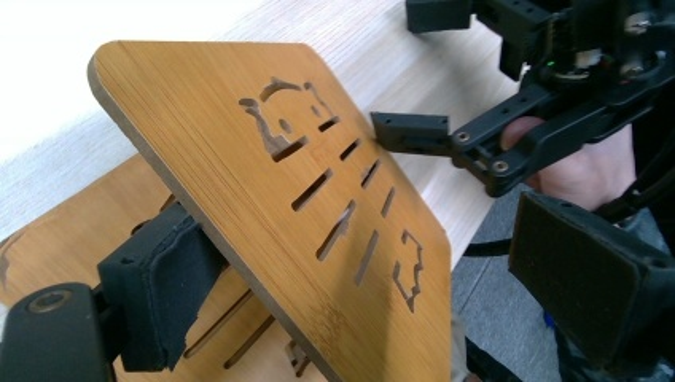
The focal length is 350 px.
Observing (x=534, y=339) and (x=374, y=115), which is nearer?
(x=374, y=115)

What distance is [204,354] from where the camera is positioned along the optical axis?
137 millimetres

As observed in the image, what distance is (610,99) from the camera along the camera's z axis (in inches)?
5.64

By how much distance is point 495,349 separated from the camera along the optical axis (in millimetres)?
937

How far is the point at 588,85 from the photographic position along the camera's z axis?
5.93 inches

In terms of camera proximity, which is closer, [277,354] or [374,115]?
[277,354]

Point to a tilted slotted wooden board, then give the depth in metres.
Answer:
[263, 182], 0.089 metres

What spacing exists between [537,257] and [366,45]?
173 millimetres

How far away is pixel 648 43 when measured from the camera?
129 millimetres

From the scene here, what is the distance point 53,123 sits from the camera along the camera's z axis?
0.453 feet

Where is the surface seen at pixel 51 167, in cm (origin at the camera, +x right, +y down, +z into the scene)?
(-11.3, -0.9, 13.5)

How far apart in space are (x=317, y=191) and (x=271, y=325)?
67 mm

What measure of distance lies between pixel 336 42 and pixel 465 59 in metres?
0.107

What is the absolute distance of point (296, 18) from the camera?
0.647ft

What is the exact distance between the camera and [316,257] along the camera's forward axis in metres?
0.105

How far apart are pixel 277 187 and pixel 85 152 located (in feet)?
0.332

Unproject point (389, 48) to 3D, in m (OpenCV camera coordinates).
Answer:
(0.033, -0.093, 0.224)
